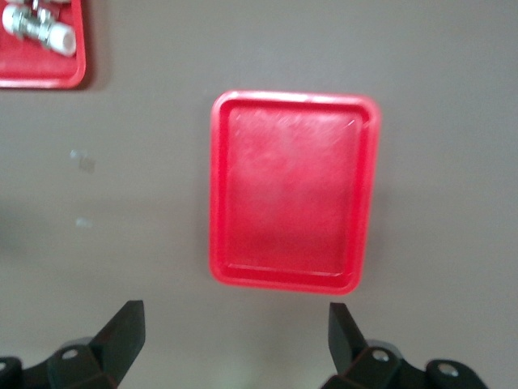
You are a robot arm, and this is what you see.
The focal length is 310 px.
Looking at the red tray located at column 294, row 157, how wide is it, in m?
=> 0.265 m
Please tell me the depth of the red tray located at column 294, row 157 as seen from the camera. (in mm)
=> 532 mm
